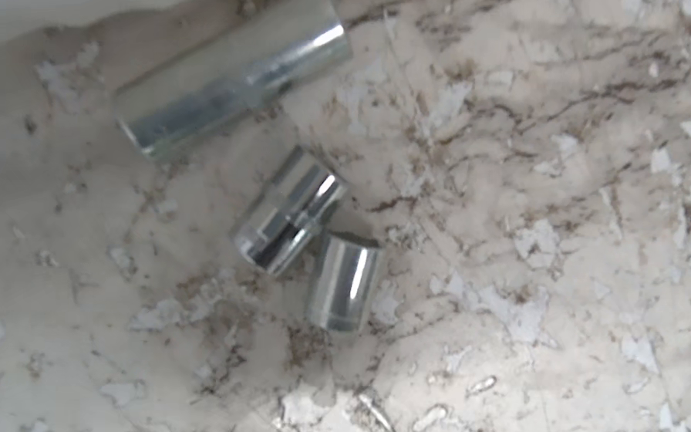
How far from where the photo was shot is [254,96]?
0.111m

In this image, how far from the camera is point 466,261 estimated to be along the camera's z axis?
13.1cm

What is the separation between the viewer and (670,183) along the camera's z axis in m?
0.130

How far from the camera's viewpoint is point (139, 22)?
12.0 cm

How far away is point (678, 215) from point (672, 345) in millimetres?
35

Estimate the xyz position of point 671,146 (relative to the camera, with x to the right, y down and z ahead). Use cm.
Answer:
(8.7, -1.7, 12.8)

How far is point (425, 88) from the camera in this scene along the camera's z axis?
12.4cm

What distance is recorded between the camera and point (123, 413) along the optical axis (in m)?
0.135

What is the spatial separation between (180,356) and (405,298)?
5.7cm

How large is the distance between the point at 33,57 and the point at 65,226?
0.114 feet

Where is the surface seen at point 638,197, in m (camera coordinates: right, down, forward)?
(0.079, -0.005, 0.130)

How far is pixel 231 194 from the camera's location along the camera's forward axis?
0.127m

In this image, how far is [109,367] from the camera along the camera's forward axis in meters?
0.133

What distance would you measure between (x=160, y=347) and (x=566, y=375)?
0.106 meters

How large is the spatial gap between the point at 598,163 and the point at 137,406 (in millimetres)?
129

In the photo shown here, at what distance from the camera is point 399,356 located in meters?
0.135

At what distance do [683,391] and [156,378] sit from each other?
14.4 cm

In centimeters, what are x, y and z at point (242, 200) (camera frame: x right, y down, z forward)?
(-2.3, -0.3, 12.7)
